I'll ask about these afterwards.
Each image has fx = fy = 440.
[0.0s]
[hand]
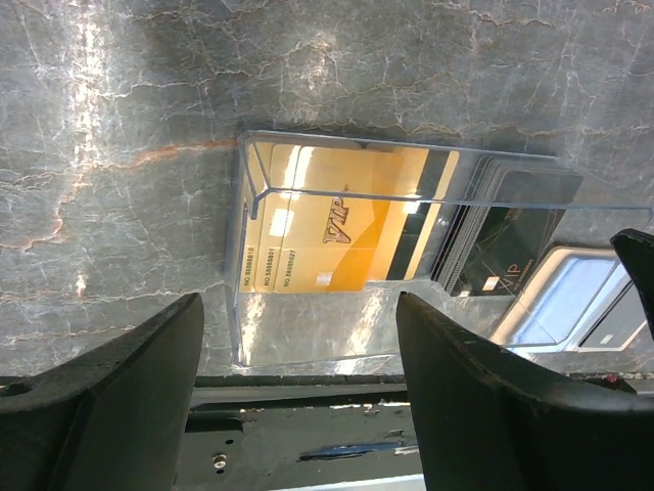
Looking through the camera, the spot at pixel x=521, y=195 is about 10.8 inches away.
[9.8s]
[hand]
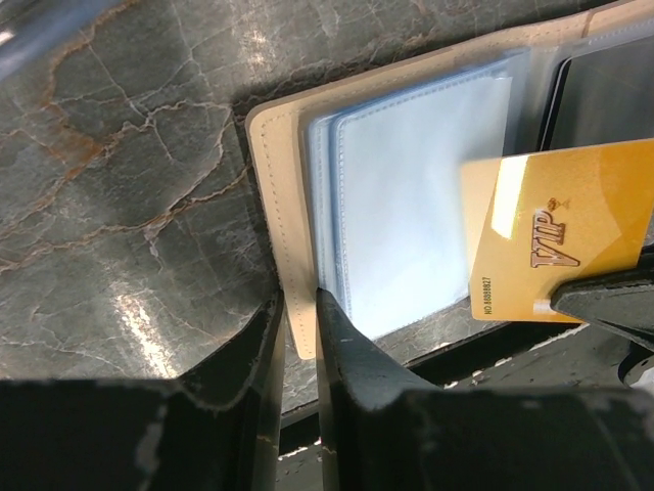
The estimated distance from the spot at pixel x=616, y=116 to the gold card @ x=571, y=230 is 1.8 inches.
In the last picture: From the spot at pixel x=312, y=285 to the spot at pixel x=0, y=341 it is 3.6 inches.
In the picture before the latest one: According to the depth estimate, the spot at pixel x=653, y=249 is 8.1 inches from the camera.
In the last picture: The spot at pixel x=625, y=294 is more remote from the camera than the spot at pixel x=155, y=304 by 0.8 inches.
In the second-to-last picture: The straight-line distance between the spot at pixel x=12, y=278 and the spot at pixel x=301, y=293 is 6.1 inches.
